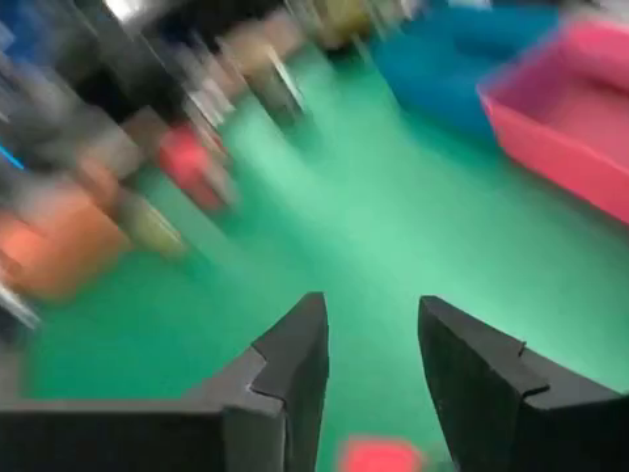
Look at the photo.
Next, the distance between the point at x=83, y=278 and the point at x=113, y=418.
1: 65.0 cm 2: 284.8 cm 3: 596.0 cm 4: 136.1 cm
1: 65.0 cm
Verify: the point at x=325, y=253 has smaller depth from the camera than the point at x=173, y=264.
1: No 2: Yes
2: Yes
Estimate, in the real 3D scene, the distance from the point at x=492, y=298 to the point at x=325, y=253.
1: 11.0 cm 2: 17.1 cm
2: 17.1 cm
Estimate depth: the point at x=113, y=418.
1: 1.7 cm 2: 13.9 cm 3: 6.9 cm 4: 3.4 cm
4: 3.4 cm
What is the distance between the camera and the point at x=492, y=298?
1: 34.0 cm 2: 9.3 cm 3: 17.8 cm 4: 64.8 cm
1: 34.0 cm
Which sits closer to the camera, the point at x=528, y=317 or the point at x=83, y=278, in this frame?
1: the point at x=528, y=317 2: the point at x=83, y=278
1: the point at x=528, y=317
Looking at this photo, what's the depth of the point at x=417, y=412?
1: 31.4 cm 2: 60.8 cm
1: 31.4 cm
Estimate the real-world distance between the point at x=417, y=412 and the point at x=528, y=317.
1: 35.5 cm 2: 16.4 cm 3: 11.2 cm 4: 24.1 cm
3: 11.2 cm
